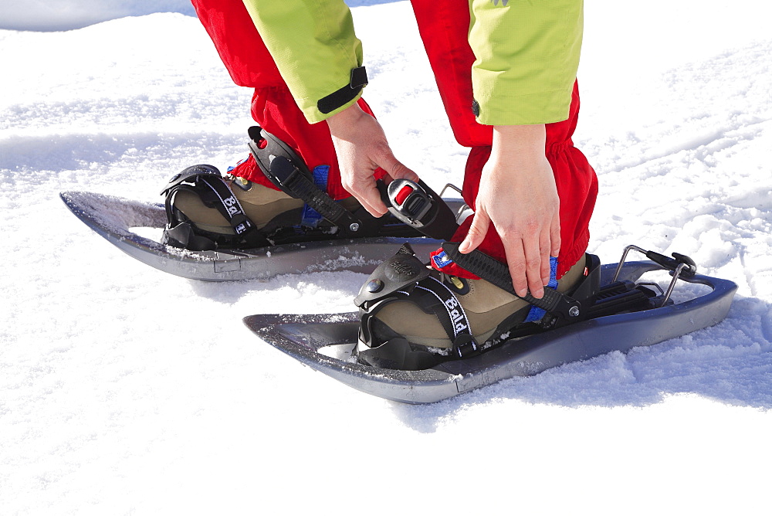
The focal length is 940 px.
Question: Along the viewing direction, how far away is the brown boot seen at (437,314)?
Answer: 110.8 cm

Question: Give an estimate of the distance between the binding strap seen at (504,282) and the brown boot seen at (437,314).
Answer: 8.7 cm

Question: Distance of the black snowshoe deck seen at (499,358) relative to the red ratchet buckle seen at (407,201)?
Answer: 21.4 cm

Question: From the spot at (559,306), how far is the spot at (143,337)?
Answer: 54.8 cm

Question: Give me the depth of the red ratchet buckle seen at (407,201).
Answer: 111.2 cm

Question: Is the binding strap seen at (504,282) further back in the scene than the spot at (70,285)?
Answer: no

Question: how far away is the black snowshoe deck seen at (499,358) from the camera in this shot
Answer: 111.0 cm

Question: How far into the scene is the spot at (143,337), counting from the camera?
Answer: 125.8 cm

